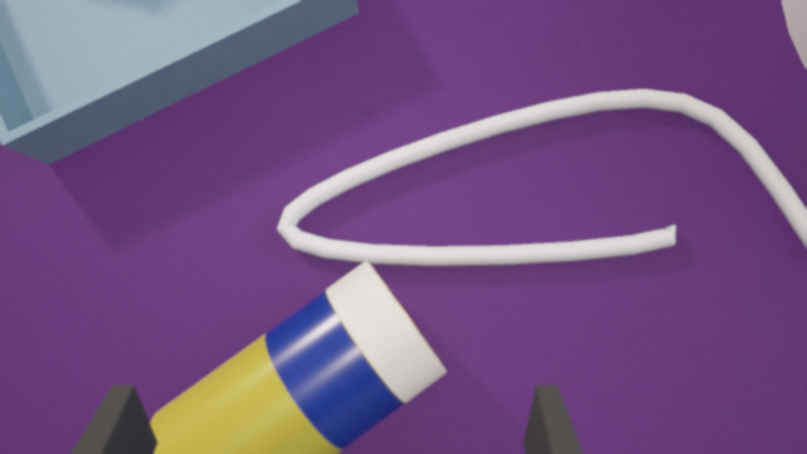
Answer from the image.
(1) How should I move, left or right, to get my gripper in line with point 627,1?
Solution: right
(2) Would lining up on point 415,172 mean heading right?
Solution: yes
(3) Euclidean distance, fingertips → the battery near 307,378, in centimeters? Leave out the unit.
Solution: 1.2
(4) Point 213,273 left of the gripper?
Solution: yes
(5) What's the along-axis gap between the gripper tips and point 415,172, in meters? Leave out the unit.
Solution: 0.070
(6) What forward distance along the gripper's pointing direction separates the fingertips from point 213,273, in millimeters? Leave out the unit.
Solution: 51
